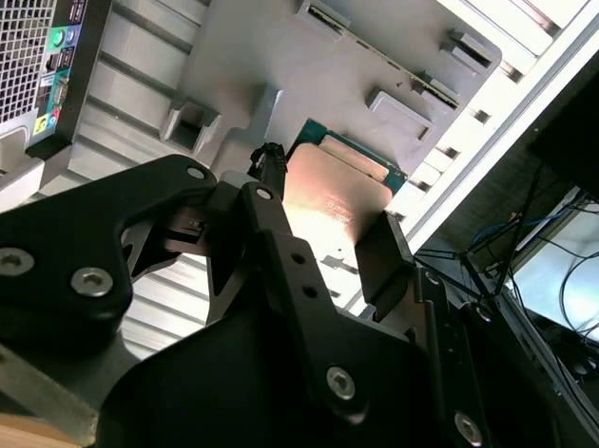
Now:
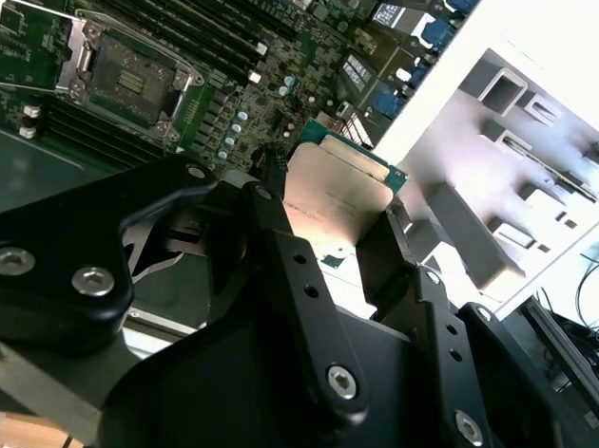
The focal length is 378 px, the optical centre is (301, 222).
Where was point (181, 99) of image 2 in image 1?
out of view
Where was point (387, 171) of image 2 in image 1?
moved
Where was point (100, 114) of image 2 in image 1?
out of view
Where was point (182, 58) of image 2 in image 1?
out of view
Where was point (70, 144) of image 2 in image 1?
out of view
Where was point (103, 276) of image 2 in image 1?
on the gripper
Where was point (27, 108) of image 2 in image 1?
out of view
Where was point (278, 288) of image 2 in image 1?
on the gripper
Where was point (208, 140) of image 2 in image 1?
out of view
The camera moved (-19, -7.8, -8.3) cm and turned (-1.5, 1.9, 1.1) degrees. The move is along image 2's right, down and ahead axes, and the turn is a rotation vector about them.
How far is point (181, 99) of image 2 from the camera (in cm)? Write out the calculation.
In image 1: out of view, so can't triangulate
Depth by eye ≈ 31.4 cm
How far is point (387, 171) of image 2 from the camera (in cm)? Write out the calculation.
In image 1: it moved, so can't triangulate
Depth by eye ≈ 14.6 cm
